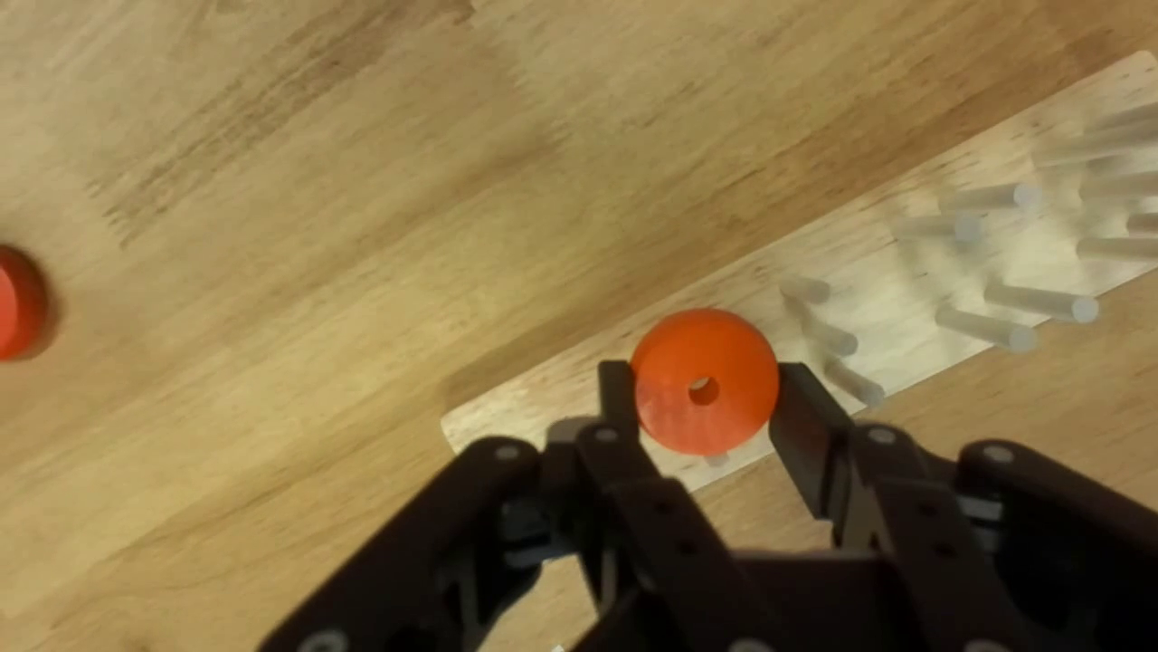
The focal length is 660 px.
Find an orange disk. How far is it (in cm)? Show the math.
Location: (705, 354)
Endpoints: (696, 309), (717, 457)
Span in the image = sqrt((717 - 696)^2 + (457 - 309)^2) = 149 px
Real span: about 3.7 cm
Depth = focal length * real span / span in the image = 660 * 3.7 / 149 = 16.4 cm
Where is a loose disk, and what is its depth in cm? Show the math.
Location: (19, 303)
Endpoints: (28, 255), (28, 358)
Span in the image = 358 - 255 = 103 px
Real span: about 3.3 cm
Depth = focal length * real span / span in the image = 660 * 3.3 / 103 = 21.1 cm
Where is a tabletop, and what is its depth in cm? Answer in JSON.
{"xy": [317, 136], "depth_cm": 19.8}
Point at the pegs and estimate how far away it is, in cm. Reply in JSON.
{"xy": [1039, 302], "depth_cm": 17.2}
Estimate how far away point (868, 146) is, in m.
0.189
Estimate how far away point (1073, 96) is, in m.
0.173
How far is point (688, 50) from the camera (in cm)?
18.9
